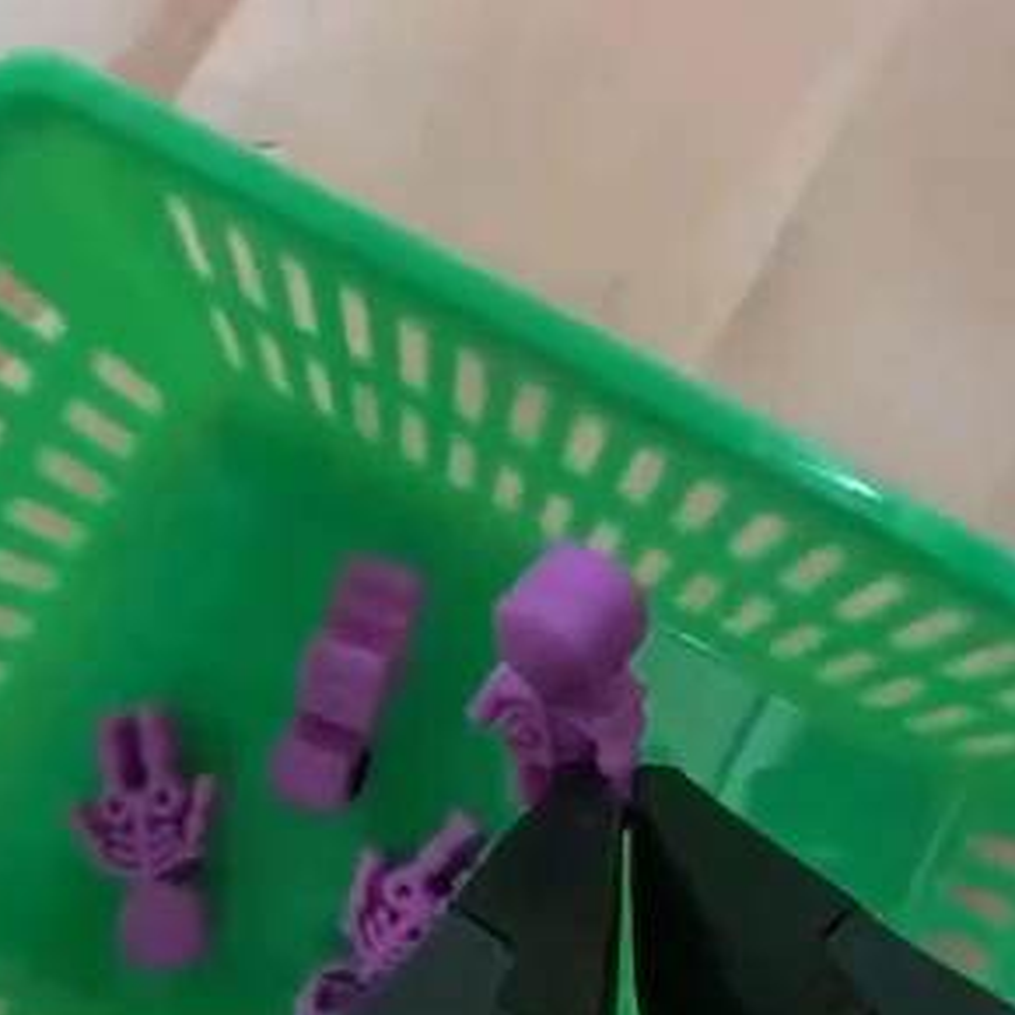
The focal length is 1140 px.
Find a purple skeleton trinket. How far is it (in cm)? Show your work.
Position in the image: (561, 694)
Edge pixels: (496, 671), (636, 676)
Span in pixels = √((636 − 496)² + (676 − 671)²) = 140 px
Real span ≈ 1.3 cm
Distance = focal length × real span ÷ span in pixels = 1140 × 1.3 ÷ 140 = 10.6 cm
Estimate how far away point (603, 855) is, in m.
0.08
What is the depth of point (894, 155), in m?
0.17
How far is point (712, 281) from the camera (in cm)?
16.3
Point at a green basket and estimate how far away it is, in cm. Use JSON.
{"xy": [162, 390], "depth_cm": 15.4}
